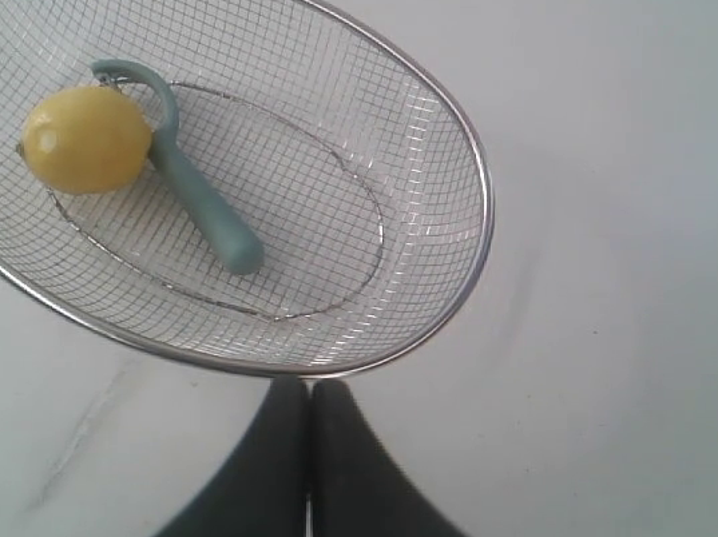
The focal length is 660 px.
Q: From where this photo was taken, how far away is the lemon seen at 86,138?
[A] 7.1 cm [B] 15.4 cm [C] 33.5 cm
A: C
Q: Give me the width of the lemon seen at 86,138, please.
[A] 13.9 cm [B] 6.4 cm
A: B
